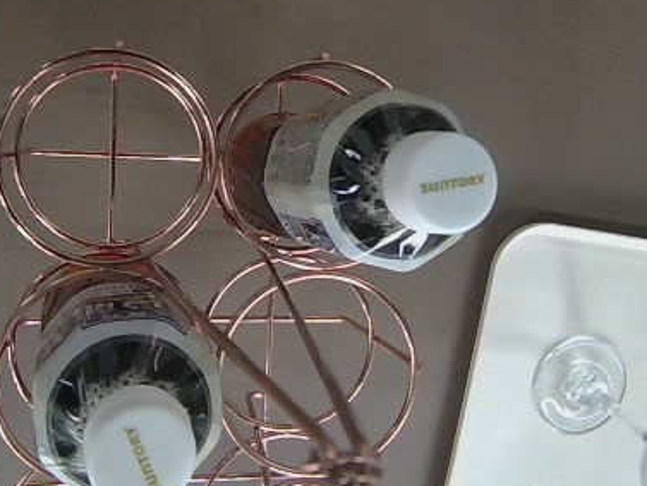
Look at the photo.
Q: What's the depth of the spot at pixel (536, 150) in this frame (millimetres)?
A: 532 millimetres.
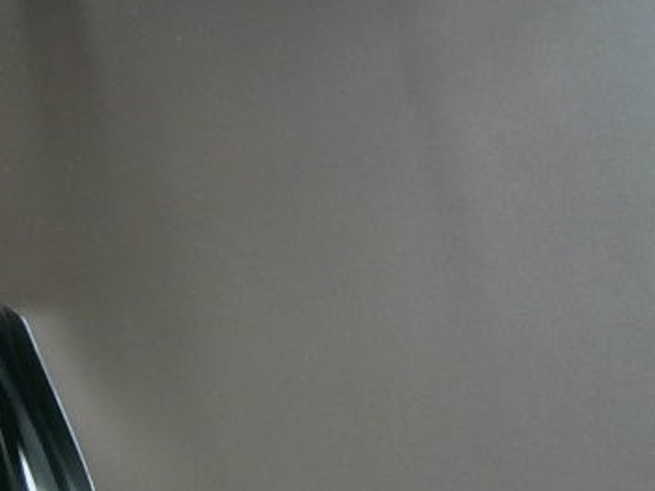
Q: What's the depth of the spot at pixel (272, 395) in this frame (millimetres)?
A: 343 millimetres.
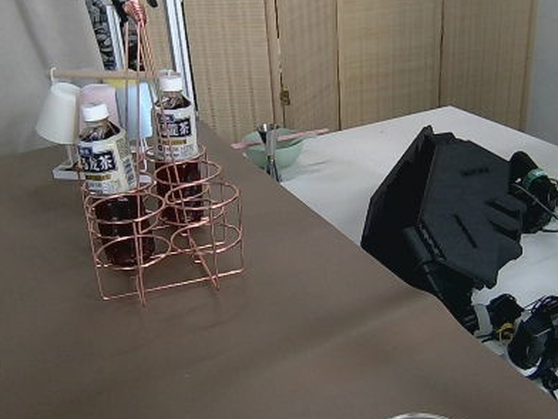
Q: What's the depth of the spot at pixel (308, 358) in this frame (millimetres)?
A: 679 millimetres.
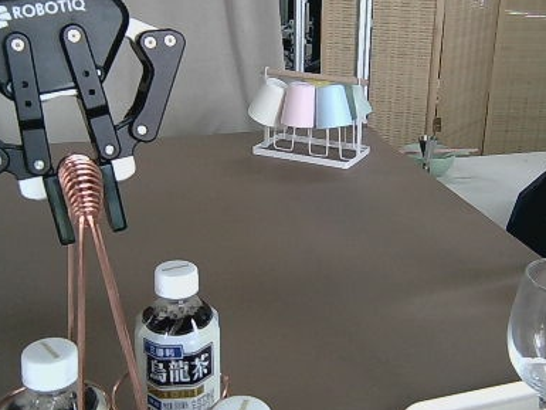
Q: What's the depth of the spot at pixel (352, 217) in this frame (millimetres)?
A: 1102 millimetres.
